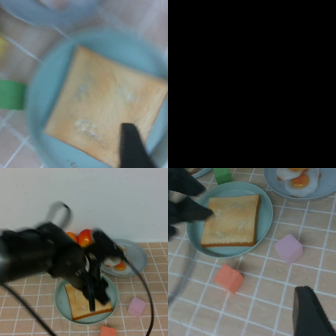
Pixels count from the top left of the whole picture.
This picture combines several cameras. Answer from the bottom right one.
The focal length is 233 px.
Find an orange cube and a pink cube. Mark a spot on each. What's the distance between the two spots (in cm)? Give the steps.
Orange cube: pixel (228, 278), depth ≈ 40.2 cm
Pink cube: pixel (289, 248), depth ≈ 40.0 cm
Offset in the image plane ≈ 11.6 cm
Depth offset = 40.2 − 40.0 = 0.2 cm
Distance = √(offset in the image plane² + depth offset²) = √(11.6² + 0.2²) = 11.6 cm
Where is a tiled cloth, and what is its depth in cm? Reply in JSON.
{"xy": [330, 228], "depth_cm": 43.6}
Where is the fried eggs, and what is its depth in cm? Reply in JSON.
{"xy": [299, 174], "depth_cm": 49.0}
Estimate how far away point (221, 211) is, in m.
0.496
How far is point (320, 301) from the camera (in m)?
0.379
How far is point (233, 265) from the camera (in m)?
0.451
